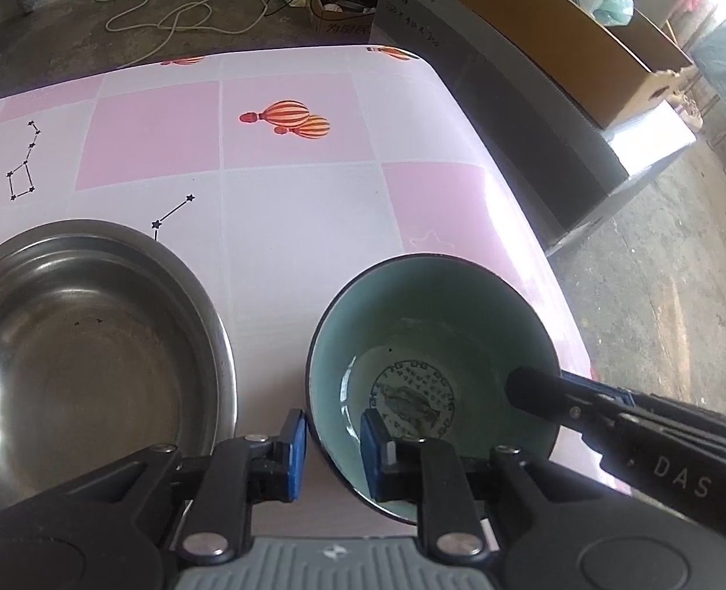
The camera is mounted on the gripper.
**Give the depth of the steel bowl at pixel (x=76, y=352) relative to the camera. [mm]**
Close to 185 mm.

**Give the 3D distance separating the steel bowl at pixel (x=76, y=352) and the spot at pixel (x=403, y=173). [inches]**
9.0 in

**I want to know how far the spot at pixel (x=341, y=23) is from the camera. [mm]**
About 993 mm.

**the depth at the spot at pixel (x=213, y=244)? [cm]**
23.3 cm.

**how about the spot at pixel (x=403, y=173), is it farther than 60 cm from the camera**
no

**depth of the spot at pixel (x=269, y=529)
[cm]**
The camera is 18.1 cm from the spot at pixel (x=269, y=529).

